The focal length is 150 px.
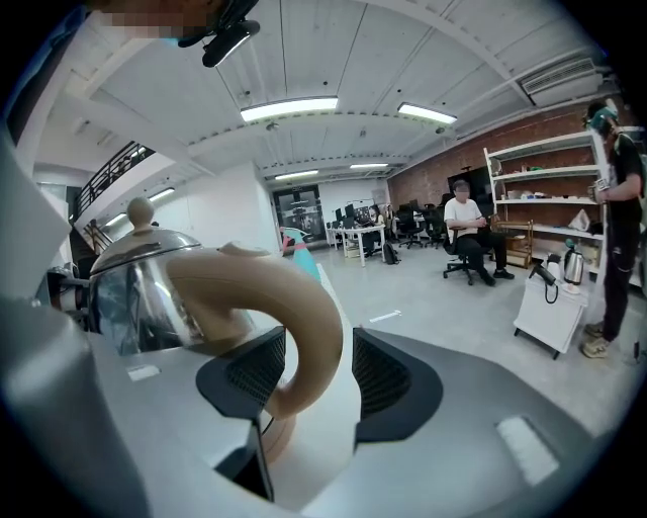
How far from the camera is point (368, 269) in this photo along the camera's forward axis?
281.3 cm

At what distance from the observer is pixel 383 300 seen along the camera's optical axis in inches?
67.54

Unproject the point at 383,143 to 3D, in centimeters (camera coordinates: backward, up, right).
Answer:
(-324.9, 290.9, 158.9)

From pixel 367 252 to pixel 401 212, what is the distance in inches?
66.84

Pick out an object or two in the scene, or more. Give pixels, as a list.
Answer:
- tan loop handle (293, 303)

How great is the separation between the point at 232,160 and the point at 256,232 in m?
1.81

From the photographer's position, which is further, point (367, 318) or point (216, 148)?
point (216, 148)

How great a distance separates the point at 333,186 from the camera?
184.65 inches

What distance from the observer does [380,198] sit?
487.5 centimetres

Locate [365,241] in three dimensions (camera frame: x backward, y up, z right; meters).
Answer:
(-3.599, 0.366, 1.054)

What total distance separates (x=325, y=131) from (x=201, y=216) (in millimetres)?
3452

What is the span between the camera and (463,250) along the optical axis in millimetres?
1537

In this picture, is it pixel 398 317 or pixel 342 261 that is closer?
pixel 398 317

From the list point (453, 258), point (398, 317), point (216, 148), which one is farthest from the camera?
point (453, 258)

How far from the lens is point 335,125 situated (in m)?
2.43

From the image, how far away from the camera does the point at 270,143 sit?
2660 millimetres

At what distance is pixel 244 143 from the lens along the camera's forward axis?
240.0 centimetres

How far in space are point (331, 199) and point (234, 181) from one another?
9.438 feet
